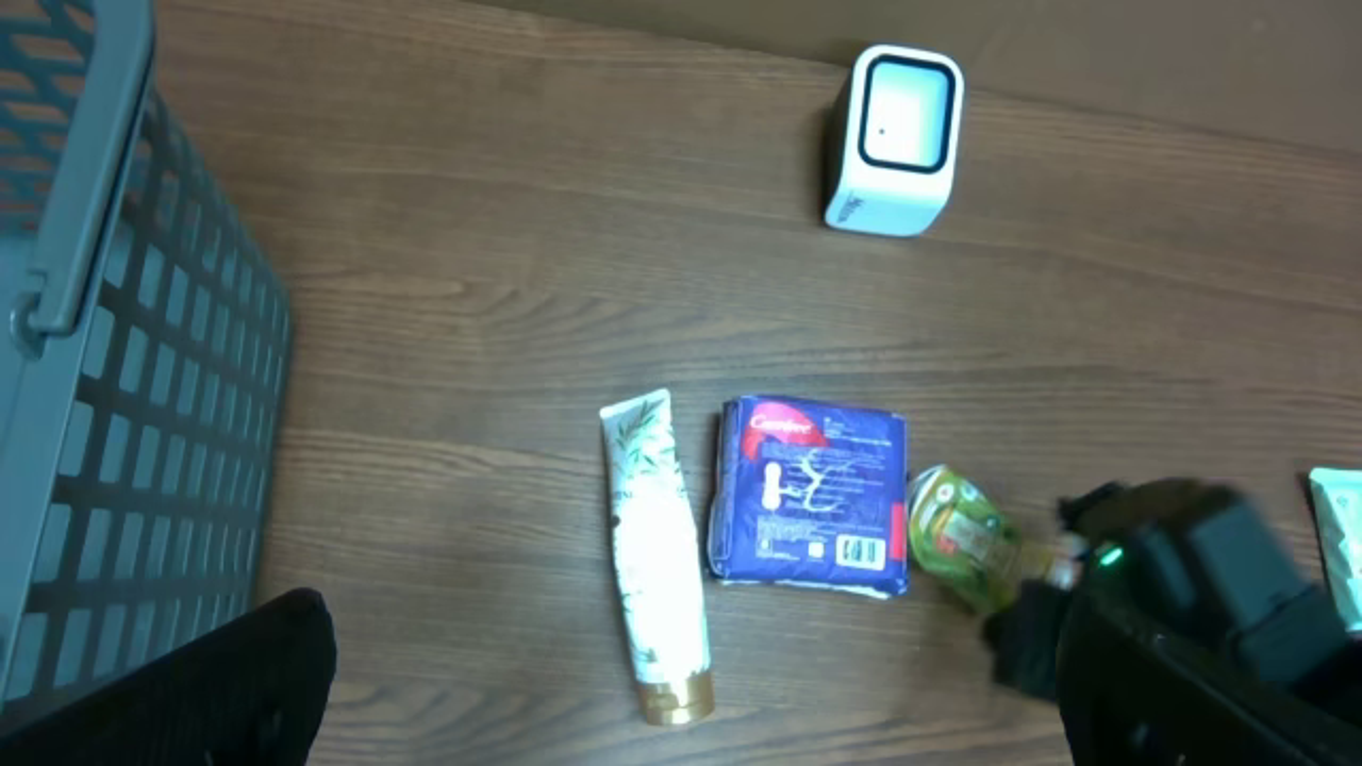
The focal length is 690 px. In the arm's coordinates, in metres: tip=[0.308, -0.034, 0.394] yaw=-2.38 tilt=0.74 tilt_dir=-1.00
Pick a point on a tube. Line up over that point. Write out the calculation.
Tube: at (654, 541)
Where the gripper would land: (583, 585)
Gap right in the picture ≈ 0.042 m
Gap up in the picture ≈ 0.029 m
Picture right, in the arm's axes = (cos(yaw), sin(yaw)) = (cos(-2.38), sin(-2.38)) = (-0.724, -0.690)
Picture up, in the arm's axes = (-sin(yaw), cos(yaw)) = (0.690, -0.724)
Move = gap right × picture right + gap up × picture up = 0.042 × (-0.724, -0.690) + 0.029 × (0.690, -0.724) = (-0.010, -0.050) m
New position = tip + move = (0.308, -0.034) + (-0.010, -0.050) = (0.298, -0.084) m
Distance to move = √((-0.010)² + (-0.050)²) = 0.051 m
Lined up to begin with (within 0.02 m)? 0.051 ≥ 0.02, so no
